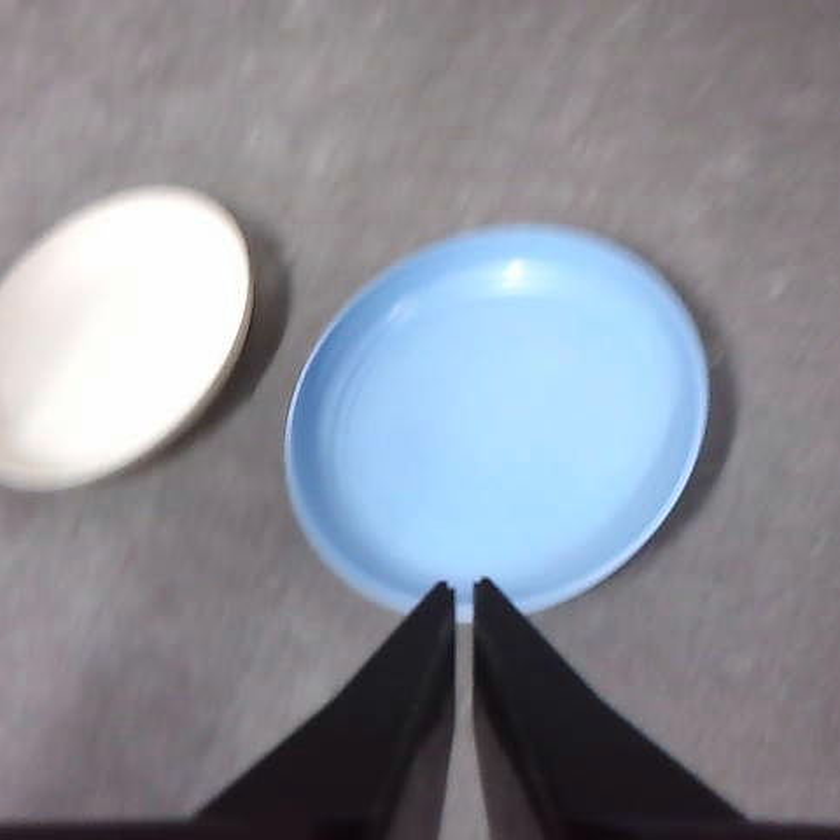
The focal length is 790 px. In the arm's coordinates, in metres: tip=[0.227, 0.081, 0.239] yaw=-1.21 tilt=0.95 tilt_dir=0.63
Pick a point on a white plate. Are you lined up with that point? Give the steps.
White plate: at (105, 331)
Going straight down, the gripper lands at: (661, 770)
Error right in the image ≈ -0.301 m
Error up in the image ≈ 0.255 m
Image right, in the arm's axes = (cos(yaw), sin(yaw)) = (cos(-1.21), sin(-1.21)) = (0.353, -0.936)
Image up, in the arm's axes = (-sin(yaw), cos(yaw)) = (0.936, 0.353)
Move = error right × image right + error up × image up = -0.301 × (0.353, -0.936) + 0.255 × (0.936, 0.353) = (0.132, 0.372) m
New position = tip + move = (0.227, 0.081) + (0.132, 0.372) = (0.359, 0.453) m
Distance to move = √(0.132² + 0.372²) = 0.395 m
Lined up (within 0.02 m)? 0.395 ≥ 0.02, so no
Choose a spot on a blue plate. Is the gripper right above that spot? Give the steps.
Blue plate: at (497, 413)
Going straight down, the gripper lands at: (661, 770)
Error right in the image ≈ -0.056 m
Error up in the image ≈ 0.159 m
Image right, in the arm's axes = (cos(yaw), sin(yaw)) = (cos(-1.21), sin(-1.21)) = (0.353, -0.936)
Image up, in the arm's axes = (-sin(yaw), cos(yaw)) = (0.936, 0.353)
Move = error right × image right + error up × image up = -0.056 × (0.353, -0.936) + 0.159 × (0.936, 0.353) = (0.129, 0.109) m
New position = tip + move = (0.227, 0.081) + (0.129, 0.109) = (0.356, 0.190) m
Distance to move = √(0.129² + 0.109²) = 0.169 m
Lined up (within 0.02 m)? 0.169 ≥ 0.02, so no
